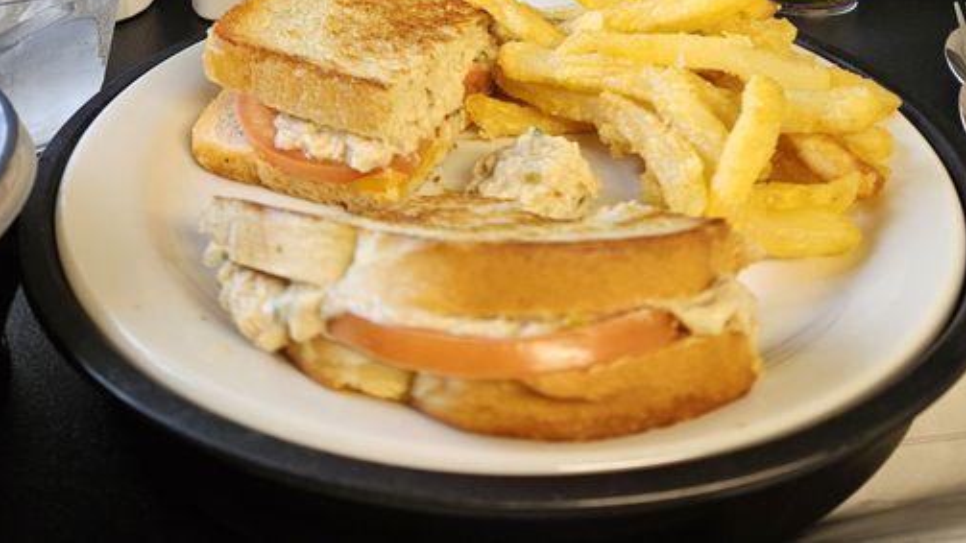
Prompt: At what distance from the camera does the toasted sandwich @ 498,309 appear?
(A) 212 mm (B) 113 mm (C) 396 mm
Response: (C)

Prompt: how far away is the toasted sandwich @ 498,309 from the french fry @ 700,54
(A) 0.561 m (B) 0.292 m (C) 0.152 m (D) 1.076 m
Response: (C)

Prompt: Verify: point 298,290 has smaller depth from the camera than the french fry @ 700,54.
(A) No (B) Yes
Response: (B)

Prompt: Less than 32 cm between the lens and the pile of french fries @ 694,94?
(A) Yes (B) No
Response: (B)

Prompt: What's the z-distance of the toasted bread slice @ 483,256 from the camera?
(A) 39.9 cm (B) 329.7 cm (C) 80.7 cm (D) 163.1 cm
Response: (A)

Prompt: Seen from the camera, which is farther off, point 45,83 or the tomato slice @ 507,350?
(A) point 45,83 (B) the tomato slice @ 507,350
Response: (A)

